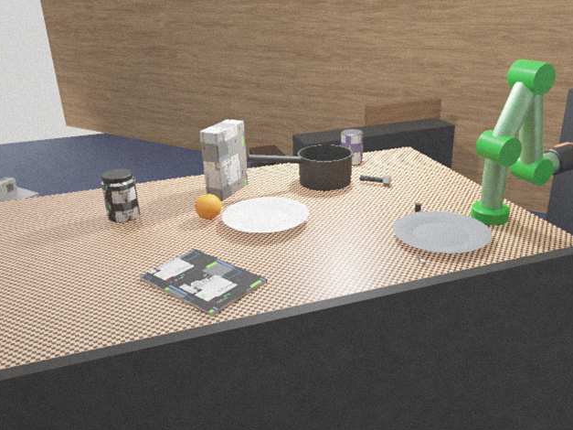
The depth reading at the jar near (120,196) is 1.45 m.
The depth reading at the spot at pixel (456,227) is 1.37 m.
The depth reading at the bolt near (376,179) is 1.67 m.
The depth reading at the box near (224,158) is 1.57 m.
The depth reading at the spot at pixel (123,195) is 1.45 m.
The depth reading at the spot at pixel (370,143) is 2.84 m.
